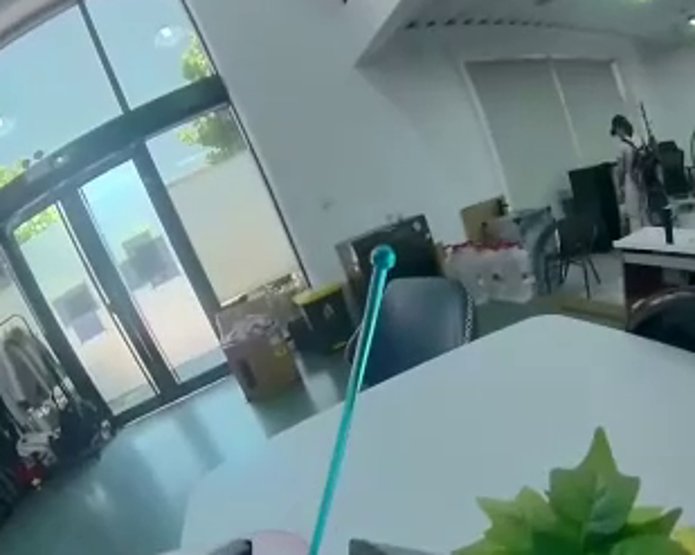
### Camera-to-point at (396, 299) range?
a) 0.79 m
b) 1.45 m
a

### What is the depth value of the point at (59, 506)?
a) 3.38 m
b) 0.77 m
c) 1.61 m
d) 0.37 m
c

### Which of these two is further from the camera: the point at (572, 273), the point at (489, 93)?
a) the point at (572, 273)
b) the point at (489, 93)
b

